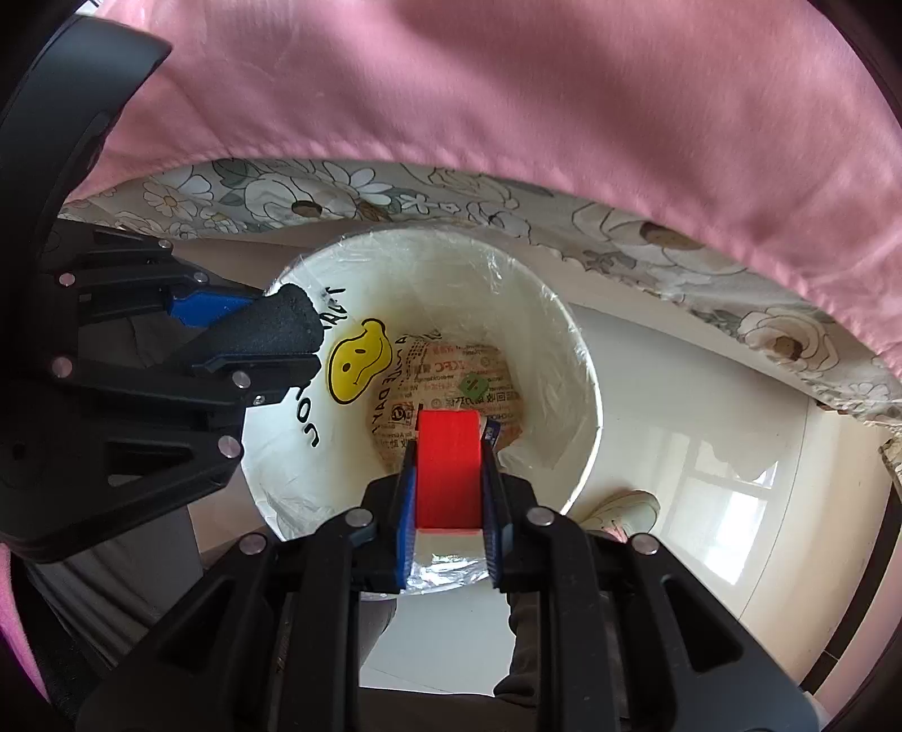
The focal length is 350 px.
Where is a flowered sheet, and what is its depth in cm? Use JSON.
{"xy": [395, 197], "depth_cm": 20.2}
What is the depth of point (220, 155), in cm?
11.9
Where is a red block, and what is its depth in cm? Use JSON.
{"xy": [450, 468], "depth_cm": 10.2}
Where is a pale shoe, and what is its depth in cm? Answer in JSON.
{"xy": [626, 507], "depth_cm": 39.7}
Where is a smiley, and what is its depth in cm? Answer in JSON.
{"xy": [358, 361], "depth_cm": 36.5}
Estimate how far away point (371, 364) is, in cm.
38.4
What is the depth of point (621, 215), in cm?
11.4
